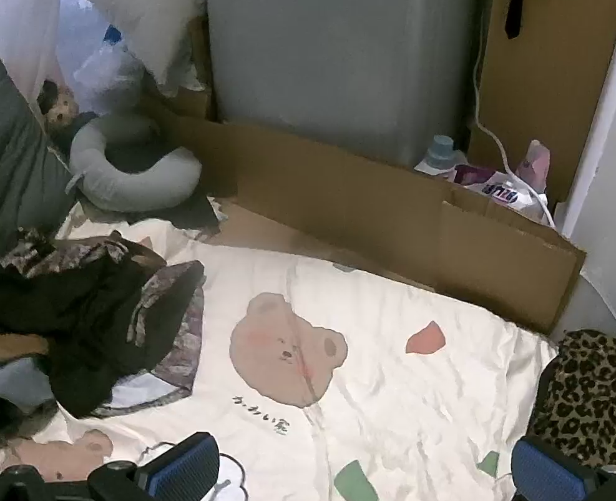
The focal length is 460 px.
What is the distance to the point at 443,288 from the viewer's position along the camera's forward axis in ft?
2.73

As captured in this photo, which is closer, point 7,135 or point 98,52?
point 7,135

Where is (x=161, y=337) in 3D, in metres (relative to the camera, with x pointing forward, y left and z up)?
(0.751, 0.249, -0.137)

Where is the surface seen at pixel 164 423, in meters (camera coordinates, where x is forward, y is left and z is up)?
(0.649, 0.225, -0.252)

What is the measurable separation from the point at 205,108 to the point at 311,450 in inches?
28.24

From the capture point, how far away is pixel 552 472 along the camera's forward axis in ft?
0.30

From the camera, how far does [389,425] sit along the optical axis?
2.071ft

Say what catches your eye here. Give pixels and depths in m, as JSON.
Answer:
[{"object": "black garment", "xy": [80, 312], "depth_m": 0.744}, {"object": "cream bear-print blanket", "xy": [391, 405], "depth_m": 0.656}, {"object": "leopard-print cloth", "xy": [596, 391], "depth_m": 0.553}]

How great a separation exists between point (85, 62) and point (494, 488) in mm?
1179

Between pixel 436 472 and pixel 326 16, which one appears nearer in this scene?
pixel 436 472

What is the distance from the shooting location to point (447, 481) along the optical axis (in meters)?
0.55

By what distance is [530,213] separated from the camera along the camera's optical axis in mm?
696

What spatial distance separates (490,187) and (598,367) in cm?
34.4

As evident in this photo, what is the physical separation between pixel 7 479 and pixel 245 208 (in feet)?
3.35

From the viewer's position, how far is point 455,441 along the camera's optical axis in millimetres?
595

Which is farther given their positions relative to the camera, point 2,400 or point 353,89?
point 353,89

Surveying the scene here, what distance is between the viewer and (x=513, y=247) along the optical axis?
66.8cm

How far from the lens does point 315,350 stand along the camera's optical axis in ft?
2.43
